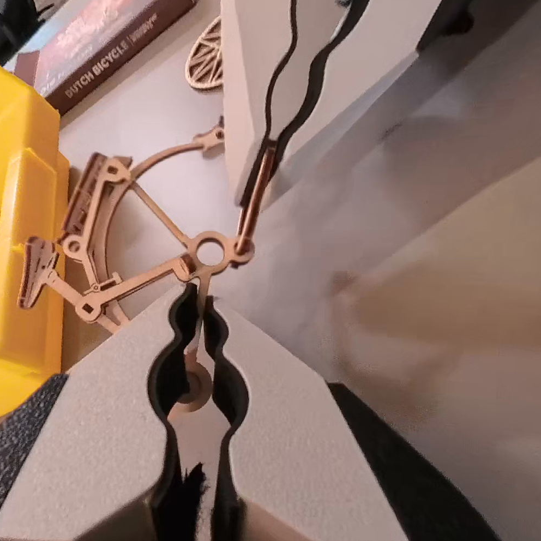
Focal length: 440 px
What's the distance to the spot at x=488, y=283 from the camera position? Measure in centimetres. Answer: 14.8 cm
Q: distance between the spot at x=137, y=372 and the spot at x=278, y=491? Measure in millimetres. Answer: 41 mm
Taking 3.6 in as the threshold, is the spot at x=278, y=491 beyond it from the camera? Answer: No
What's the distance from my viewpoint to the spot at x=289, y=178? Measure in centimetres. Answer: 15.9 cm
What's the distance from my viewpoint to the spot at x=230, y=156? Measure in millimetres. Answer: 157 mm
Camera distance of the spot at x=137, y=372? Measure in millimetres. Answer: 91 mm
